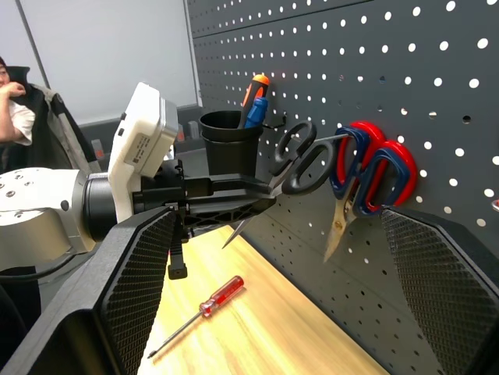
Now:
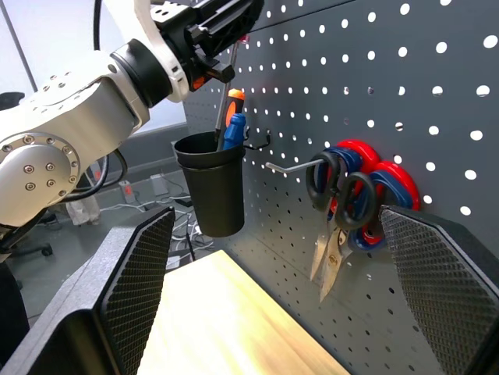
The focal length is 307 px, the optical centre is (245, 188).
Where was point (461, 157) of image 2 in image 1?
[454, 137]
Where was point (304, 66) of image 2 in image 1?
[323, 55]
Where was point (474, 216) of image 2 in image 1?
[460, 187]
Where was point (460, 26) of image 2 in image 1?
[460, 29]
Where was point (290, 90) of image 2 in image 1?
[309, 76]
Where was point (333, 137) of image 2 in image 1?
[345, 118]
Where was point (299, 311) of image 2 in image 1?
[300, 279]
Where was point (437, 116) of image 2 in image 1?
[437, 102]
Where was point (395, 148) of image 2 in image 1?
[399, 129]
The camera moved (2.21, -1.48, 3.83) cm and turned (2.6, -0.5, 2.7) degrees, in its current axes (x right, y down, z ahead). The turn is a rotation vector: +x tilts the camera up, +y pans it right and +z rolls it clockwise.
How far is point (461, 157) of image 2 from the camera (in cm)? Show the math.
Match in image 1: (454, 137)
Lens distortion: small
With the camera's turn undone = (454, 137) rotated by (-2.6, 0.5, -2.7) degrees = (454, 141)
Shift in y = 141 − 157 = -16 px
Pixels from centre = 141 − 188 = -47 px
Depth = (focal length × move down − pixels from centre × move ahead) ÷ shift = (307 × (-1.48) − (-47) × 3.83) ÷ (-16) = (-454.36 − (-180.01)) ÷ (-16) = -274.35 ÷ (-16) = 17.1 cm
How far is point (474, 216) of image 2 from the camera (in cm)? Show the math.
Match in image 1: (460, 187)
Lens distortion: small
With the camera's turn undone = (460, 187) rotated by (-2.6, 0.5, -2.7) degrees = (464, 191)
Shift in y = 191 − 216 = -25 px
Pixels from centre = 191 − 188 = 3 px
Depth = (focal length × move down − pixels from centre × move ahead) ÷ shift = (307 × (-1.48) − 3 × 3.83) ÷ (-25) = (-454.36 − 11.49) ÷ (-25) = -465.85 ÷ (-25) = 18.6 cm
